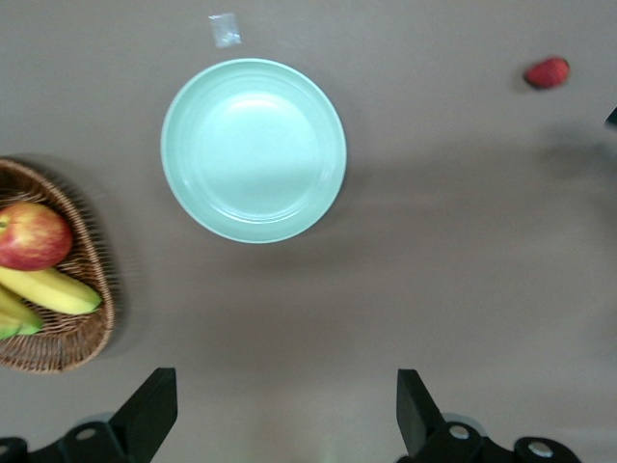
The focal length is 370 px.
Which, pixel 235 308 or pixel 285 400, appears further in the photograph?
pixel 285 400

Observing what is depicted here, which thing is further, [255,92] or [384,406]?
[384,406]

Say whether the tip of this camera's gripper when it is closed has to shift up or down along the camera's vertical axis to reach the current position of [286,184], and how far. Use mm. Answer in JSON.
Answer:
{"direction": "up", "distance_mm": 121}

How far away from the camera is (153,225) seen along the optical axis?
1.483 feet

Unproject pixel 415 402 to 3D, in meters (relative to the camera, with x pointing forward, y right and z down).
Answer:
(0.123, 0.034, 0.055)

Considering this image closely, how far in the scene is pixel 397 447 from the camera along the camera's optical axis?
22.88 inches

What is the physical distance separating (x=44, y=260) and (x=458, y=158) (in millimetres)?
472

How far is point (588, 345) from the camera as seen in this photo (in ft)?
1.720

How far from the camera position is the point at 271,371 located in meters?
0.527

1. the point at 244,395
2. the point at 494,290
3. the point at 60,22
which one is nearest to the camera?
the point at 60,22

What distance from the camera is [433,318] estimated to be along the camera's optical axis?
504mm

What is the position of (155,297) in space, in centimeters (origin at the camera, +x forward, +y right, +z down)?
(48.4, -20.3, 8.0)

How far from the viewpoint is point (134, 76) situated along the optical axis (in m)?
0.397

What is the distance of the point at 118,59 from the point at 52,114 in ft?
0.321

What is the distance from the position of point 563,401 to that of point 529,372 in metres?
0.082

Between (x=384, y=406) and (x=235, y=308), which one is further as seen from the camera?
(x=384, y=406)

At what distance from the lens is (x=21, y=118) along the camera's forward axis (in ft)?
1.340

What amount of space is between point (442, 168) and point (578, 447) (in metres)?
0.515

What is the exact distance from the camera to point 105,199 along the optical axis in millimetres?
440

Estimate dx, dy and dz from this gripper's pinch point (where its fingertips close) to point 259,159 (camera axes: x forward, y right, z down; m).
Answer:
(0.260, -0.048, -0.149)

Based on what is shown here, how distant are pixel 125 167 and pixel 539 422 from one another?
2.252ft

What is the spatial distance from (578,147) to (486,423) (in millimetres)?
417

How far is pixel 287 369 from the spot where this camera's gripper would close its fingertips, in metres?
0.385

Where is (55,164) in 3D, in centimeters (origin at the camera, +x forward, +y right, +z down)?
(42.5, -29.4, -8.2)

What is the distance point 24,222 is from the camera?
37.8 centimetres

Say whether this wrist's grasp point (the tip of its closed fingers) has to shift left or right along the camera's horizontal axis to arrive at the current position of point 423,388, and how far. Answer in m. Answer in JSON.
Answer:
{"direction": "right", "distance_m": 0.050}

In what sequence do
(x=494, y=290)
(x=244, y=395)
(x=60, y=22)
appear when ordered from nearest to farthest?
(x=60, y=22), (x=494, y=290), (x=244, y=395)
